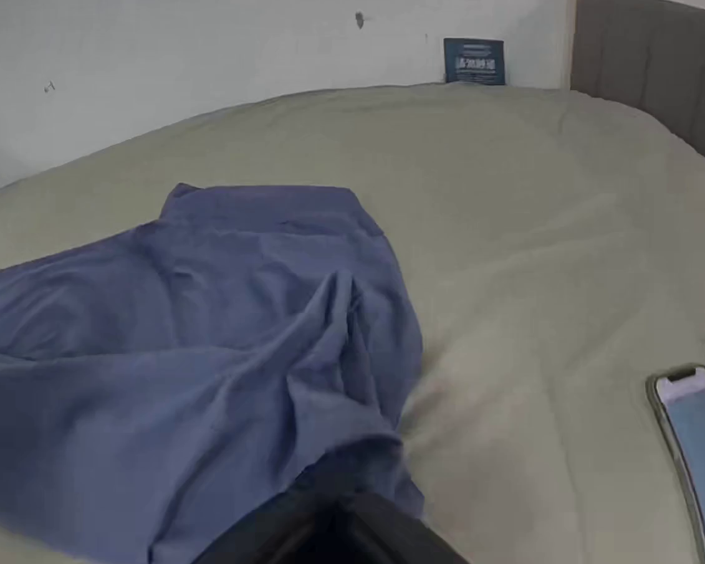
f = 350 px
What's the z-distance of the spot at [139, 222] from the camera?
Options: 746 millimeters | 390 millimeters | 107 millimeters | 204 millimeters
390 millimeters
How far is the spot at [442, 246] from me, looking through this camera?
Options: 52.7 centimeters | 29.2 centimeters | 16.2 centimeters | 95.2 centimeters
29.2 centimeters
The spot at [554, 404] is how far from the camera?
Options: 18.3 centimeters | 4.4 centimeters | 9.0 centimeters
18.3 centimeters
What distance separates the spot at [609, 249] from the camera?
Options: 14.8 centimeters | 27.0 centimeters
27.0 centimeters
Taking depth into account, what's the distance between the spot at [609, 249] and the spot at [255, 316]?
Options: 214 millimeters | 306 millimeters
306 millimeters
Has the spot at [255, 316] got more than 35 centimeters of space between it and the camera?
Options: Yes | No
No
